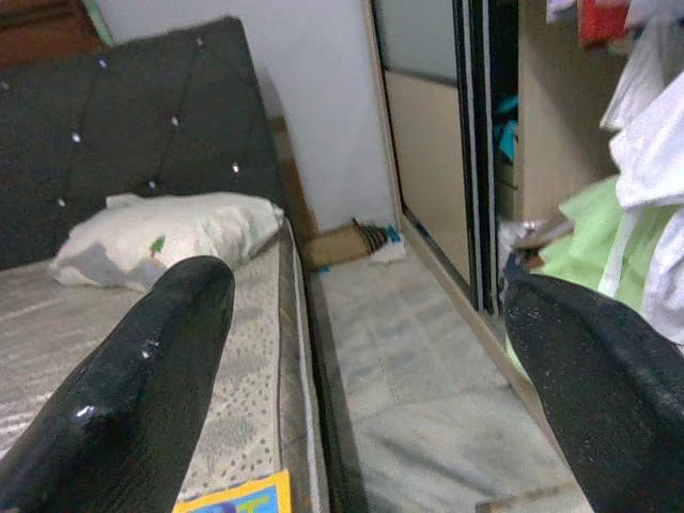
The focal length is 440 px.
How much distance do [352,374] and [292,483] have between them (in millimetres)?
698

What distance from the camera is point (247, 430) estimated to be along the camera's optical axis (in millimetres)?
621

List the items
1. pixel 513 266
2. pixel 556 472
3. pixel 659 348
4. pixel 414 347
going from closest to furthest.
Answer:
pixel 659 348
pixel 556 472
pixel 513 266
pixel 414 347

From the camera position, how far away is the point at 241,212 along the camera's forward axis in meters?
1.111

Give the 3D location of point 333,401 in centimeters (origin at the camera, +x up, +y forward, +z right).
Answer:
(-38.6, 116.3, -3.0)

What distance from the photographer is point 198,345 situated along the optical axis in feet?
0.264

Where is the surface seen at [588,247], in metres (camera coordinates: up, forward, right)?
(0.016, 0.734, 0.411)

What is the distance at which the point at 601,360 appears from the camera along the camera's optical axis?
2.74 inches

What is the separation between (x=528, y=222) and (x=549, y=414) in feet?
3.618

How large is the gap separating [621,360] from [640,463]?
1.4 centimetres

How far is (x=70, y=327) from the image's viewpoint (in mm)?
1012

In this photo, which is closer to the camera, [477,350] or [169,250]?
[169,250]

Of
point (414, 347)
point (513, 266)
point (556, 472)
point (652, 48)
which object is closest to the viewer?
point (652, 48)

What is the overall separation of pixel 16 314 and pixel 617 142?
54.44 inches

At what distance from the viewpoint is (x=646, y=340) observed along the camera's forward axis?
0.068 meters

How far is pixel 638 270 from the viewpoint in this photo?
59.5 cm

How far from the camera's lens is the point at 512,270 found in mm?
1068

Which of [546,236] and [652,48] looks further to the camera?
[546,236]

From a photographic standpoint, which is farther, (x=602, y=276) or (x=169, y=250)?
(x=169, y=250)

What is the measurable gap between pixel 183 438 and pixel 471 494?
95.6 centimetres

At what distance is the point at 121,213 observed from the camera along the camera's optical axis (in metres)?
1.209

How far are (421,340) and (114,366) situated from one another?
4.236 ft

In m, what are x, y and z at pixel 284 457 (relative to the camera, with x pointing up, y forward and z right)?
(-0.266, 0.573, -0.080)
